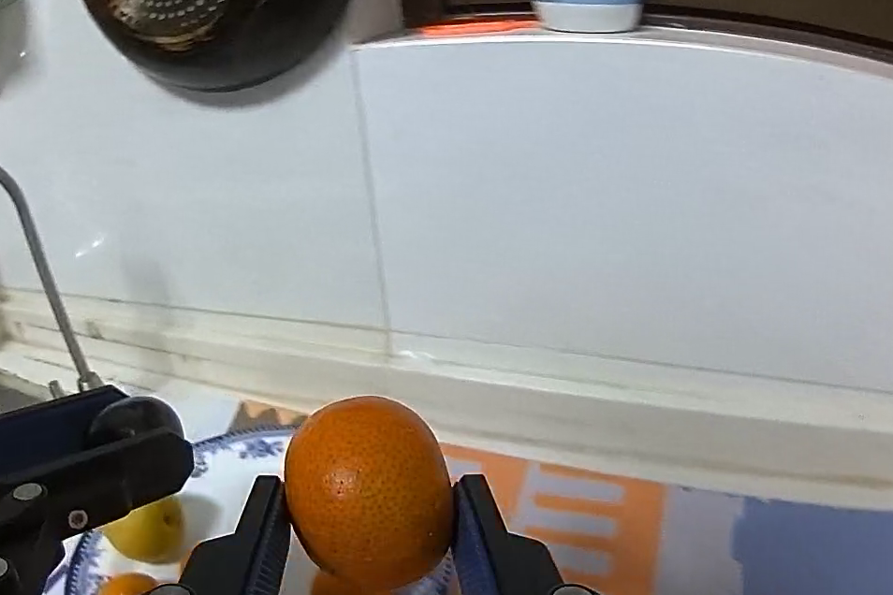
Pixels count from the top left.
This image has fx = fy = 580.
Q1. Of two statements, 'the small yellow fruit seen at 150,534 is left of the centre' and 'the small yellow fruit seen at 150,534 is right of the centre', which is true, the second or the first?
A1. The first

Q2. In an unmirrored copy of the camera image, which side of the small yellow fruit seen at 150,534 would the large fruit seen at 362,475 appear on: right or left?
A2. Right

